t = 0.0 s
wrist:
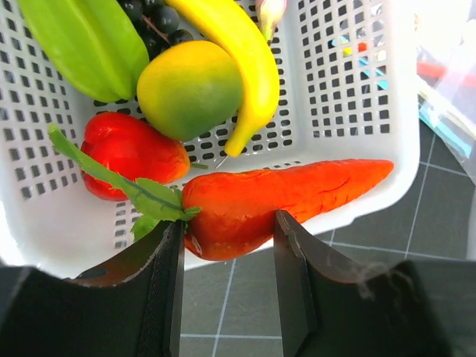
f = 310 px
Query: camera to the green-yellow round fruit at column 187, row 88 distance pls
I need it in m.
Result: In camera coordinates, the green-yellow round fruit at column 187, row 88 has a depth of 0.191 meters.
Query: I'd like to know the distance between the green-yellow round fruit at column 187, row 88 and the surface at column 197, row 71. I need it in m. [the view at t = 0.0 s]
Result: distance from the green-yellow round fruit at column 187, row 88 to the surface at column 197, row 71 is roughly 0.013 meters
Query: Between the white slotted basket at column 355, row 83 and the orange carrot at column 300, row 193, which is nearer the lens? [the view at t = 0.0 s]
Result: In the depth comparison of the orange carrot at column 300, row 193 and the white slotted basket at column 355, row 83, the closer one is the orange carrot.
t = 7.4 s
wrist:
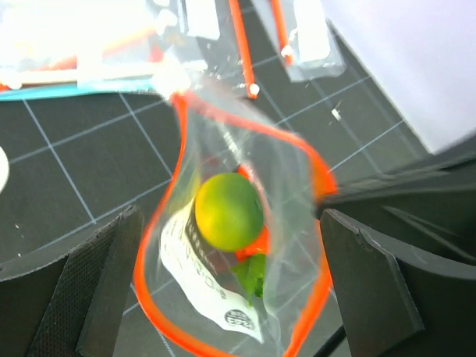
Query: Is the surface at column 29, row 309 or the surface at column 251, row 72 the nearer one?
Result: Of the two, the surface at column 29, row 309 and the surface at column 251, row 72, the one nearest the camera is the surface at column 29, row 309.
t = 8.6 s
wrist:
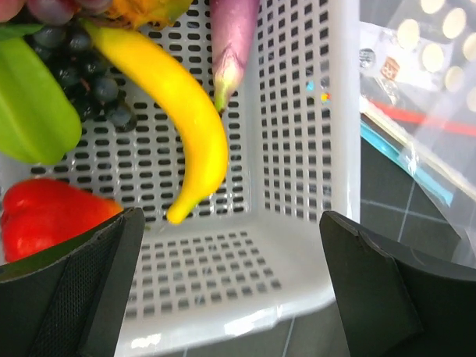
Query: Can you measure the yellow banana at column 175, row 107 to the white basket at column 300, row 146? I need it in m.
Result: In the real scene, the yellow banana at column 175, row 107 and the white basket at column 300, row 146 are separated by 0.096 meters, point to point.
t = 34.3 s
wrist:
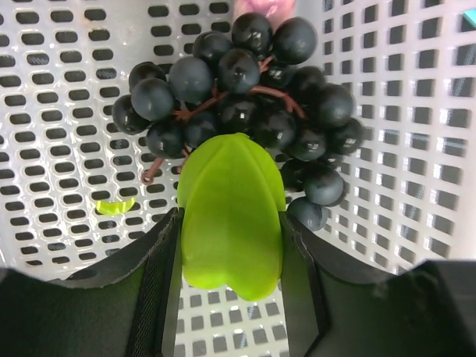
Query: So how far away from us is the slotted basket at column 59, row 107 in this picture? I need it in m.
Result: The slotted basket at column 59, row 107 sits 0.160 meters from the camera.
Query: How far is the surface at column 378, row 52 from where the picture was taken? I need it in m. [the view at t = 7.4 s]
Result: The camera depth at the surface at column 378, row 52 is 0.613 meters.
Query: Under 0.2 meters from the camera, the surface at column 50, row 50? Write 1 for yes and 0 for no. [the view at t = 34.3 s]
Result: 1
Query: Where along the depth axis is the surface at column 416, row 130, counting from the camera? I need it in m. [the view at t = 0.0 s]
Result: In camera coordinates, the surface at column 416, row 130 has a depth of 0.214 meters.
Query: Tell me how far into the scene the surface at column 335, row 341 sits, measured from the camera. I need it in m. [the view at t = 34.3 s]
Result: Looking through the camera, the surface at column 335, row 341 is about 0.066 meters away.
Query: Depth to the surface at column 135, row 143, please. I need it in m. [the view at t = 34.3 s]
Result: The depth of the surface at column 135, row 143 is 0.171 meters.
